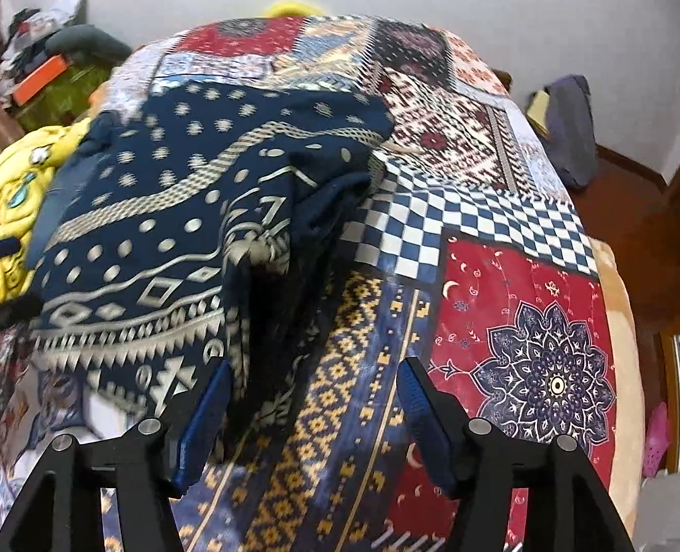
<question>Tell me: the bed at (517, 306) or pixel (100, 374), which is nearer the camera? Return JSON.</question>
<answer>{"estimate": "pixel (100, 374)"}</answer>
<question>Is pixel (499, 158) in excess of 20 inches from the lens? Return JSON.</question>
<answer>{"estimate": false}</answer>
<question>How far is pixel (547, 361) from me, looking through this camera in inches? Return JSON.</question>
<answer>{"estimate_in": 6.6}</answer>
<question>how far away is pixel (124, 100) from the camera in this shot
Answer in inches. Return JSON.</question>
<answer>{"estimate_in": 15.3}</answer>
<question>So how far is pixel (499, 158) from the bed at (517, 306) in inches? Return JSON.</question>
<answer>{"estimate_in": 8.8}</answer>
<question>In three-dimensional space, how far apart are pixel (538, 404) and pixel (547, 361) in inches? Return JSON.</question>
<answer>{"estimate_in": 1.2}</answer>
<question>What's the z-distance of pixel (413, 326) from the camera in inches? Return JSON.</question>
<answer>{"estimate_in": 7.6}</answer>
